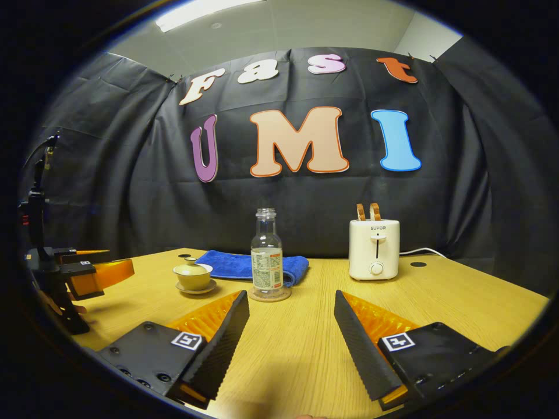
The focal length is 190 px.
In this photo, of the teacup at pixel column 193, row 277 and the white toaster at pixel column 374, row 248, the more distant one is the white toaster.
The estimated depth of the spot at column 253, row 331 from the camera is 223 millimeters.
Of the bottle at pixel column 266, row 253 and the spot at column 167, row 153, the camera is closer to the bottle at pixel column 266, row 253.
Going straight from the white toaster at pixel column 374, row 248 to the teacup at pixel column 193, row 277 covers 413 millimeters.
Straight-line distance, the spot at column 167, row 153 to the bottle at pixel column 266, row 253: 925 millimeters.
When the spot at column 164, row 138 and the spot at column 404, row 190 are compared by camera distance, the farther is the spot at column 164, row 138.
